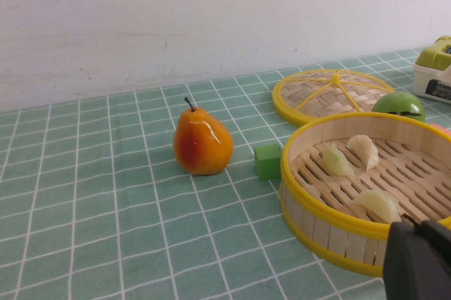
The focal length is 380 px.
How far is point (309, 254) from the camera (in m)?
0.394
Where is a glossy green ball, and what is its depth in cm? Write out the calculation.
Pixel: (399, 108)
Edge pixels: (378, 99), (424, 109)
Size in pixels = √((424 - 378)² + (109 - 99)²) = 47 px
True size ≈ 6.4 cm
Distance = focal length × true size / size in pixels = 380 × 6.4 / 47 = 51.7 cm
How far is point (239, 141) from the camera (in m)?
0.577
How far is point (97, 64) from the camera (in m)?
0.676
